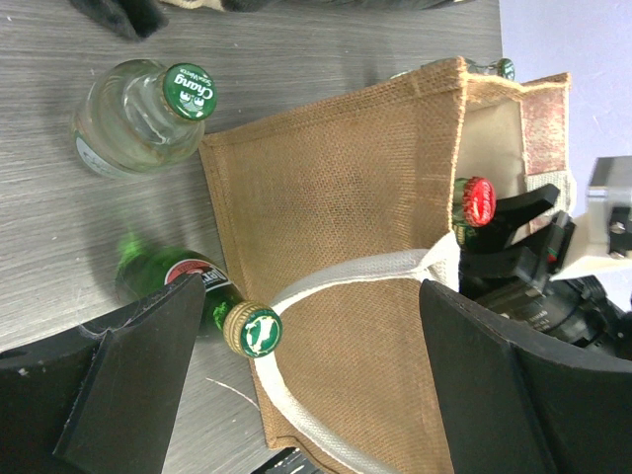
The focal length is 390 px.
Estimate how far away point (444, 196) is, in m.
0.180
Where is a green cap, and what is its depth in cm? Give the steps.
Pixel: (188, 84)
Opposite edges: (189, 64), (189, 118)
Apparent size = 118 - 64 = 54 px
Physical size ≈ 2.5 cm
Distance = focal length × physical size / apparent size = 390 × 2.5 / 54 = 18.1 cm
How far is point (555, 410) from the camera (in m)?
0.066
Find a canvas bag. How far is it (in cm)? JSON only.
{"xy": [332, 182], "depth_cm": 25.6}
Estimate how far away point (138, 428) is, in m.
0.096
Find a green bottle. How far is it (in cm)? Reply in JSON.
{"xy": [251, 326], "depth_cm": 19.0}
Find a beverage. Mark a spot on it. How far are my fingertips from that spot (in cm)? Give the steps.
Where the fingertips would meet: at (310, 282), depth ≈ 14.9 cm
Beverage: at (136, 123), depth ≈ 19.9 cm
Forward = object depth - fingertip depth = 19.9 - 14.9 = 5.0 cm
Right of the fingertips ≈ -9.0 cm
Down from the fingertips ≈ -7.6 cm
Distance = √(forward² + right² + down²) = √(5.0² + (-9.0)² + (-7.6)²) = 12.8 cm
